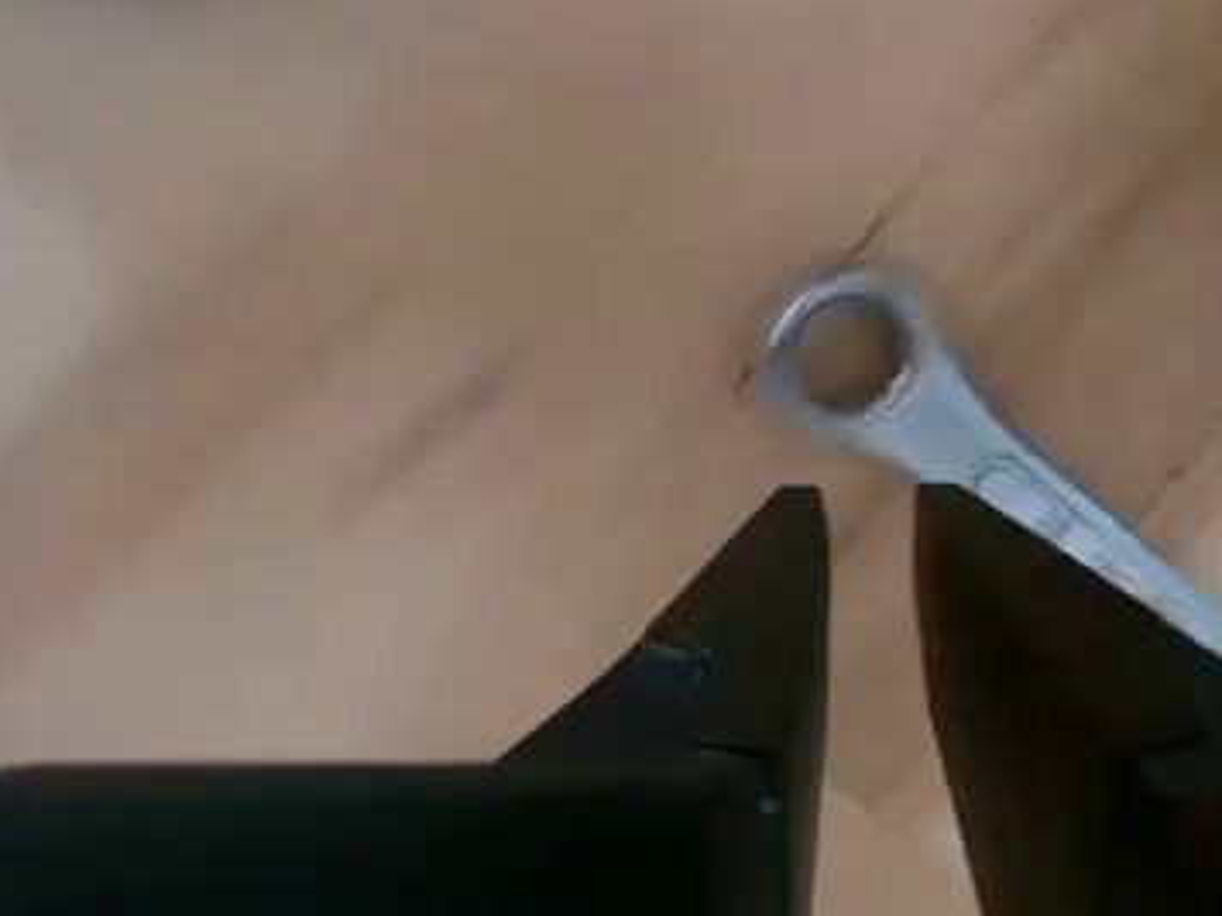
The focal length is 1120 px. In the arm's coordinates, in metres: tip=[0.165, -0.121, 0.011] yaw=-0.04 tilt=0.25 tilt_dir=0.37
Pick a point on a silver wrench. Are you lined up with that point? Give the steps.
Silver wrench: at (928, 423)
Where the gripper would land: (818, 475)
Error right in the picture ~ 0.012 m
Error up in the picture ~ 0.006 m
Picture right, in the arm's axes = (cos(yaw), sin(yaw)) = (cos(-0.04), sin(-0.04)) = (0.999, -0.040)
Picture up, in the arm's axes = (-sin(yaw), cos(yaw)) = (0.040, 0.999)
Move = error right * picture right + error up * picture up = 0.012 * (0.999, -0.040) + 0.006 * (0.040, 0.999) = (0.012, 0.006) m
Target = tip + move = (0.165, -0.121) + (0.012, 0.006) = (0.177, -0.115) m
Length of the move = sqrt(0.012**2 + 0.006**2) = 0.013 m
Lined up (within 0.02 m)? 0.013 < 0.02, so yes
